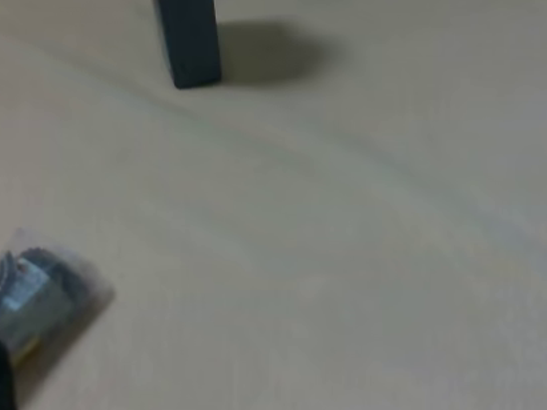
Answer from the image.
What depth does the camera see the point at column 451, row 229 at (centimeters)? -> 46.3 centimeters, roughly.
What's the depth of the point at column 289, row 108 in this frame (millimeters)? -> The point at column 289, row 108 sits about 527 millimeters away.
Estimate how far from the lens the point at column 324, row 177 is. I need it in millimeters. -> Roughly 490 millimeters from the viewpoint.
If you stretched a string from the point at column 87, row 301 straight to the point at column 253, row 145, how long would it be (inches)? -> Close to 5.6 inches.
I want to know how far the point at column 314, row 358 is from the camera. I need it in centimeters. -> It's 41.6 centimeters away.
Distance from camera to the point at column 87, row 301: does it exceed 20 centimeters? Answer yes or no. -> yes
